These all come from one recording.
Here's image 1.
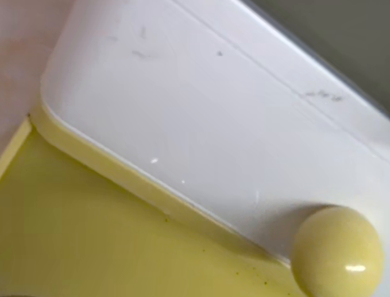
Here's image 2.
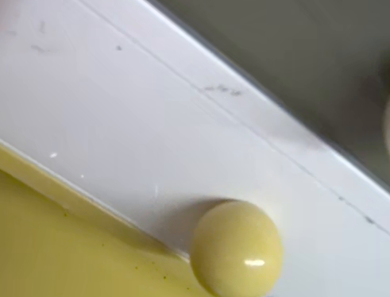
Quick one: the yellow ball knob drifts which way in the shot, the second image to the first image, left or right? Right
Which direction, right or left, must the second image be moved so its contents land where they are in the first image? Right
